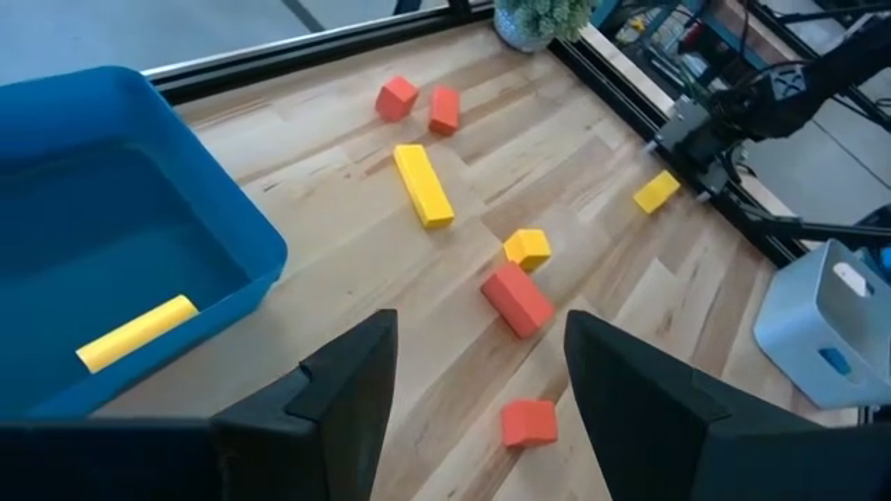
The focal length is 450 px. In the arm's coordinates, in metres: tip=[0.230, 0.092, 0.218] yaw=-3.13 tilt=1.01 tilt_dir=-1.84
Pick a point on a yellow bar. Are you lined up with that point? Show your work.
Yellow bar: pixel (137, 331)
Spot straight below the gripper: (319, 475)
Offset right in the image ≈ -0.121 m
Offset up in the image ≈ 0.064 m
Image right, in the arm's axes = (cos(yaw), sin(yaw)) = (cos(-3.13), sin(-3.13)) = (-1.000, -0.012)
Image up, in the arm's axes = (-sin(yaw), cos(yaw)) = (0.012, -1.000)
Move = offset right × image right + offset up × image up = -0.121 × (-1.000, -0.012) + 0.064 × (0.012, -1.000) = (0.122, -0.063) m
Goal = tip + move = (0.230, 0.092) + (0.122, -0.063) = (0.352, 0.029) m
Distance to move = √(0.122² + (-0.063)²) = 0.137 m
Lined up (within 0.02 m)? 0.137 ≥ 0.02, so no
